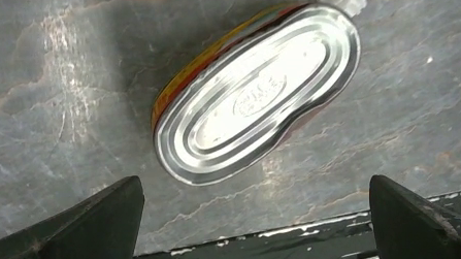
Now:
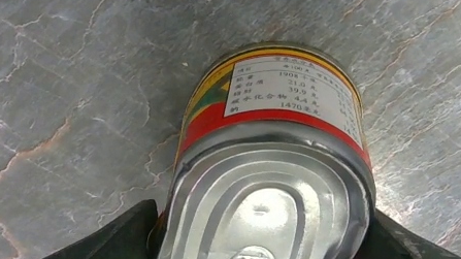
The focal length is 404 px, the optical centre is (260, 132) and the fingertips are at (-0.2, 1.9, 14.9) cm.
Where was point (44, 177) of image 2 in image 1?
[129, 20]
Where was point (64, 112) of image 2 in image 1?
out of view
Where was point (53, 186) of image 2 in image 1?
[129, 30]
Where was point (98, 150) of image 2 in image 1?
[182, 18]
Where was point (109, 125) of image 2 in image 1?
[202, 5]
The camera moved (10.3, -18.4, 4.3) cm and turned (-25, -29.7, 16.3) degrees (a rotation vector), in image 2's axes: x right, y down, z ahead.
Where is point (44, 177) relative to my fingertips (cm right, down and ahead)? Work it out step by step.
In image 1: (129, 20)
Lens distortion: small
Without the rotation = (129, 20) rotated by (25, 29.7, -16.3) degrees = (280, -178)
Parallax in y = -178 - 177 = -355 px
Pixels from centre = -178 - 132 = -310 px
Depth = (focal length * move down - pixels from centre * move ahead) / parallax = (404 * (-18.4) - (-310) * 4.3) / (-355) = (-7433.6 - (-1333)) / (-355) = -6100.6 / (-355) = 17.2 cm
Right of the camera = (x - centre x) * depth / focal length = (44 - 260) * 17.2 / 404 = -9.2 cm
Down from the camera = (y - centre y) * depth / focal length = (177 - 132) * 17.2 / 404 = 1.9 cm
From the fingertips = (right, down, depth) - fingertips = (-9.2, 1.9, 17.2) - (-0.2, 1.9, 14.9) = (-9.0, 0.0, 2.3) cm
Would closing now pinch that exact spot? no
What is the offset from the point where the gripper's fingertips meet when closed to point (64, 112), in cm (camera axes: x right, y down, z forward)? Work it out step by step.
In image 1: out of view, so can't triangulate
Depth: about 14.9 cm
Right of the camera = (x - centre x) * depth / focal length = (64 - 260) * 14.9 / 404 = -7.2 cm
Down from the camera = (y - centre y) * depth / focal length = (112 - 132) * 14.9 / 404 = -0.7 cm
From the fingertips = (right, down, depth) - fingertips = (-7.2, -0.7, 14.9) - (-0.2, 1.9, 14.9) = (-7.0, -2.6, 0.0) cm
Would closing now pinch that exact spot? no
